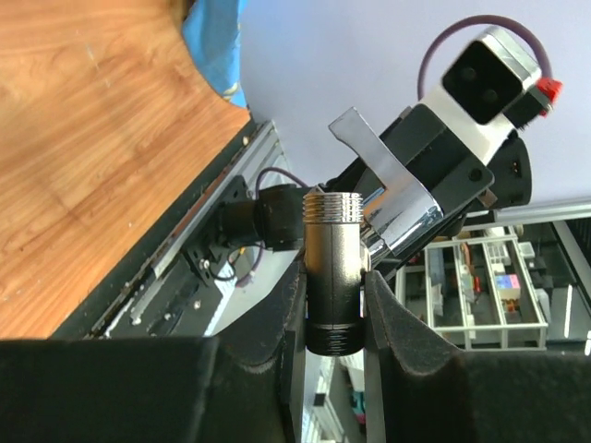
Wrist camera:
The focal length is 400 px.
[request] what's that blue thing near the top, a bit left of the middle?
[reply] it looks like a piece of blue material, maybe cloth or plastic, but i can't tell exactly what it is.
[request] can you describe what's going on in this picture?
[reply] a dark gripper is holding up a shiny metal cylinder with threads in a workshop or lab-like space. there's a wooden surface on one side and a robot arm or similar machine with cables on the other. a pale floor and some cluttered shelving show up in the background.
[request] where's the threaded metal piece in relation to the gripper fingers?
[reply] it's held between the two dark gripper fingers.
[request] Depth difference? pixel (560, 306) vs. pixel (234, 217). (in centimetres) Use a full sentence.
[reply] From the viewpoint, pixel (560, 306) is farther than pixel (234, 217) by approximately 369.8cm.
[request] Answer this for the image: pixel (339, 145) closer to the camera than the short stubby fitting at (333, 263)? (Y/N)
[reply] N.
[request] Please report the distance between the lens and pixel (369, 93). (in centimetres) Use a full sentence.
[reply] The camera depth at pixel (369, 93) is 73.9cm.
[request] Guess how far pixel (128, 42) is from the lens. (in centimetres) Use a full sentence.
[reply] In this image, the depth of pixel (128, 42) is roughly 46.8cm.
